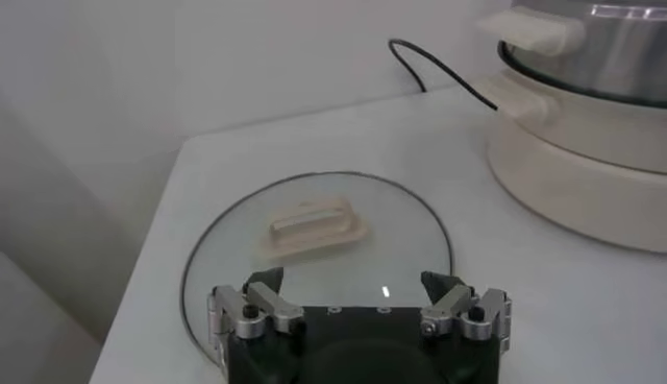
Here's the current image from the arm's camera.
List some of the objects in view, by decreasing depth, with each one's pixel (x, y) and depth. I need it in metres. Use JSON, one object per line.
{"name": "black power cord", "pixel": [392, 43], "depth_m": 0.540}
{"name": "glass pot lid", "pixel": [339, 239], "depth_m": 0.332}

